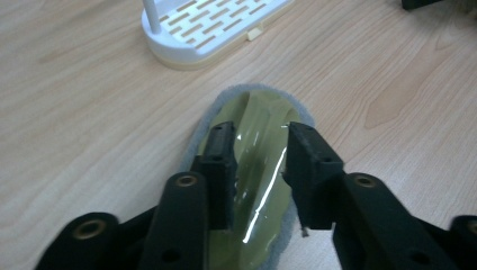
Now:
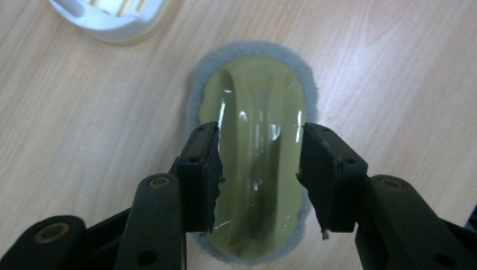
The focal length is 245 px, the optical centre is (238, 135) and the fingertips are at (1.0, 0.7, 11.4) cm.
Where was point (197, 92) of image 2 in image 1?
[216, 108]
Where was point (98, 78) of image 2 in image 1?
[142, 82]
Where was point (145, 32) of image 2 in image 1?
[193, 63]
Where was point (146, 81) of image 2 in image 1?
[177, 96]
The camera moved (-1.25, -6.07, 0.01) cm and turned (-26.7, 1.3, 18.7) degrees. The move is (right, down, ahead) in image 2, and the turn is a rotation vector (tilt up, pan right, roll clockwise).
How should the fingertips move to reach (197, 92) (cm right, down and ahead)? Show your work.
Same point in image 1: (216, 108)
Lens distortion: small
With the camera's turn undone = (216, 108) rotated by (26.7, -1.3, -18.7) degrees = (176, -10)
Disparity in y = -10 − 92 = -102 px
Pixels from centre = -10 − 135 = -145 px
Depth = (focal length × move down − pixels from centre × move ahead) ÷ disparity = (245 × (-6.07) − (-145) × 0.01) ÷ (-102) = (-1487.15 − (-1.45)) ÷ (-102) = -1485.7 ÷ (-102) = 14.6 cm
Right of the camera = (x − centre x) × depth ÷ focal length = (197 − 238) × 14.6 ÷ 245 = -2.4 cm
Down from the camera = (y − centre y) × depth ÷ focal length = (92 − 135) × 14.6 ÷ 245 = -2.6 cm
From the fingertips = (right, down, depth) − fingertips = (-2.4, -2.6, 14.6) − (1.0, 0.7, 11.4) = (-3.4, -3.3, 3.2) cm
Would the fingertips close on that exact spot? no
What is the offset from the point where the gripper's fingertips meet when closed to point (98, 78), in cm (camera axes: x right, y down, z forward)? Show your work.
Same point in image 1: (142, 82)
Lens distortion: small
With the camera's turn undone = (142, 82) rotated by (26.7, -1.3, -18.7) degrees = (79, -14)
Disparity in y = -14 − 78 = -92 px
Pixels from centre = -14 − 135 = -149 px
Depth = (focal length × move down − pixels from centre × move ahead) ÷ disparity = (245 × (-6.07) − (-149) × 0.01) ÷ (-92) = (-1487.15 − (-1.49)) ÷ (-92) = -1485.66 ÷ (-92) = 16.1 cm
Right of the camera = (x − centre x) × depth ÷ focal length = (98 − 238) × 16.1 ÷ 245 = -9.2 cm
Down from the camera = (y − centre y) × depth ÷ focal length = (78 − 135) × 16.1 ÷ 245 = -3.7 cm
From the fingertips = (right, down, depth) − fingertips = (-9.2, -3.7, 16.1) − (1.0, 0.7, 11.4) = (-10.2, -4.4, 4.7) cm
Would the fingertips close on that exact spot? no
